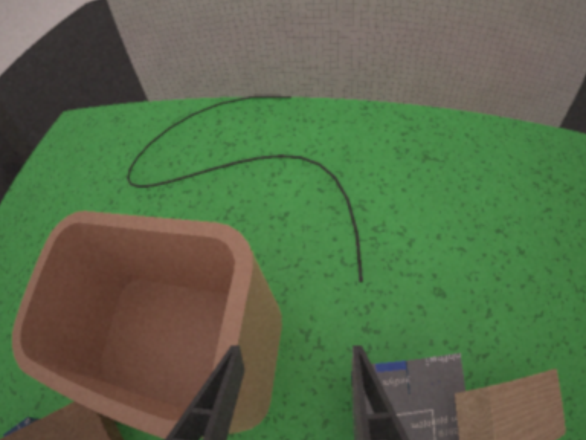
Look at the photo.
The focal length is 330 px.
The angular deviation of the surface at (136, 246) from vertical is 0°.
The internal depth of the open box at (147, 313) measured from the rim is 3.3 in.
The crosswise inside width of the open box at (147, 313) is 3.5 in.
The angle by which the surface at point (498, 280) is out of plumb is 90°.
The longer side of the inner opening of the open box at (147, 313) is 5.0 in.
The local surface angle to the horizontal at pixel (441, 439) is 0°.
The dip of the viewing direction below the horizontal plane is 56°.
